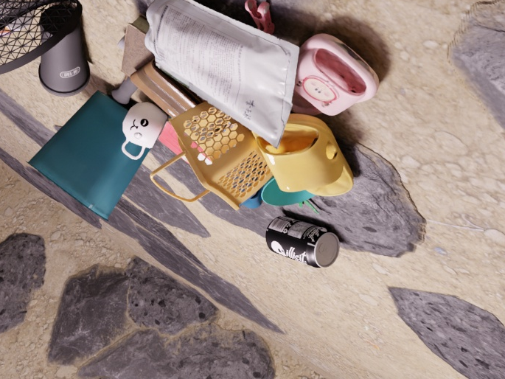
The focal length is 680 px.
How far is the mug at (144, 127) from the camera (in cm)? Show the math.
Opposite edges: (153, 104), (126, 156)
Real span across the view ≈ 12.1 cm
Span in pixels = √((153 - 126)² + (156 - 104)²) = 59 px
Depth = focal length · real span / span in pixels = 680 · 12.1 / 59 = 139.5 cm
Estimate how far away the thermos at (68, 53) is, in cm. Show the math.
Opposite edges: (63, 5), (63, 96)
Real span across the view ≈ 17.9 cm
Span in pixels = 96 - 5 = 91 px
Depth = focal length · real span / span in pixels = 680 · 17.9 / 91 = 133.8 cm
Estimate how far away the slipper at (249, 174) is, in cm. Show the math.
Opposite edges: (232, 188), (263, 158)
Real span across the view ≈ 8.0 cm
Span in pixels = √((263 - 232)² + (188 - 158)²) = 43 px
Depth = focal length · real span / span in pixels = 680 · 8.0 / 43 = 126.5 cm
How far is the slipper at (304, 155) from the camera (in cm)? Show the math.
Opposite edges: (292, 113), (333, 196)
Real span across the view ≈ 13.5 cm
Span in pixels = √((333 - 292)² + (196 - 113)²) = 93 px
Depth = focal length · real span / span in pixels = 680 · 13.5 / 93 = 98.7 cm
